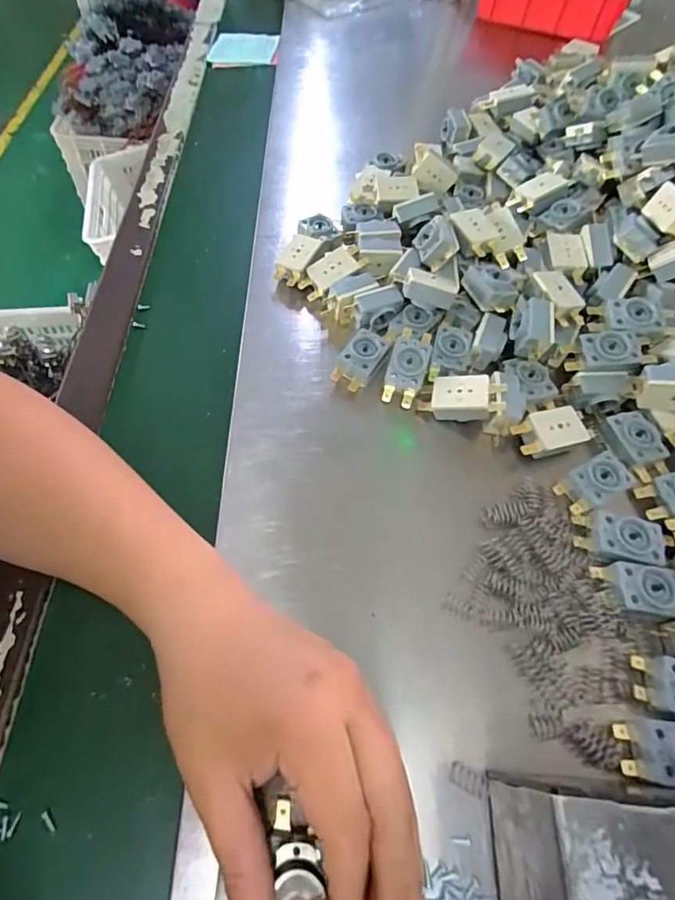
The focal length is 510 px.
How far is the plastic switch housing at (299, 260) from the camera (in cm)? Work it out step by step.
Endpoints: (312, 237), (279, 281)
Actual size: about 4.7 cm
Size in the image = sqrt((312 - 279)^2 + (281 - 237)^2) = 55 px
Depth = focal length * actual size / size in the image = 510 * 4.7 / 55 = 43.6 cm
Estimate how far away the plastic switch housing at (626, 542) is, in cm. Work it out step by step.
Endpoints: (574, 537), (666, 552)
Actual size: about 5.6 cm
Size in the image = sqrt((666 - 574)^2 + (552 - 537)^2) = 93 px
Depth = focal length * actual size / size in the image = 510 * 5.6 / 93 = 30.7 cm
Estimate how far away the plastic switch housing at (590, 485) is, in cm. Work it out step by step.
Endpoints: (558, 495), (619, 459)
Actual size: about 4.5 cm
Size in the image = sqrt((619 - 558)^2 + (495 - 459)^2) = 71 px
Depth = focal length * actual size / size in the image = 510 * 4.5 / 71 = 32.3 cm
